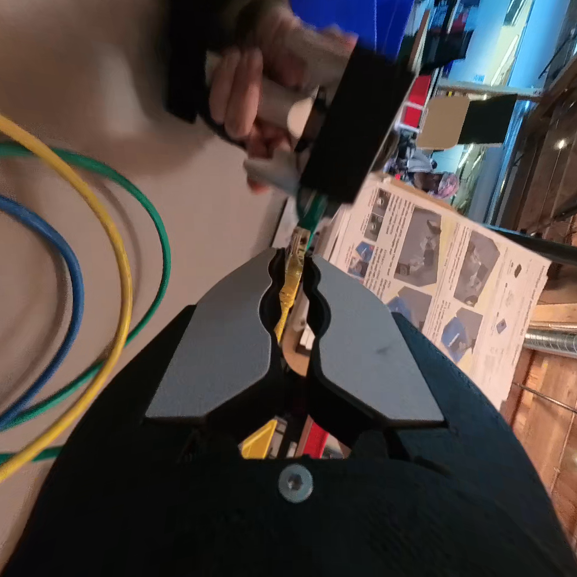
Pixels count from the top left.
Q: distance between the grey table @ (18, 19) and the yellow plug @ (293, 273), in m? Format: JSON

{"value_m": 0.171}

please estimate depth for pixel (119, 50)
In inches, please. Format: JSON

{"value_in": 7.0}

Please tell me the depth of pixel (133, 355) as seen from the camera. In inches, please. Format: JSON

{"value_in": 10.9}

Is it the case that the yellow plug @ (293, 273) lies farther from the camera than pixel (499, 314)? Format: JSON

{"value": false}

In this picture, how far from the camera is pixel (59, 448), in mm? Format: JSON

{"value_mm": 234}

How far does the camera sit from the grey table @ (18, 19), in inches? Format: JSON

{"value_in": 5.2}

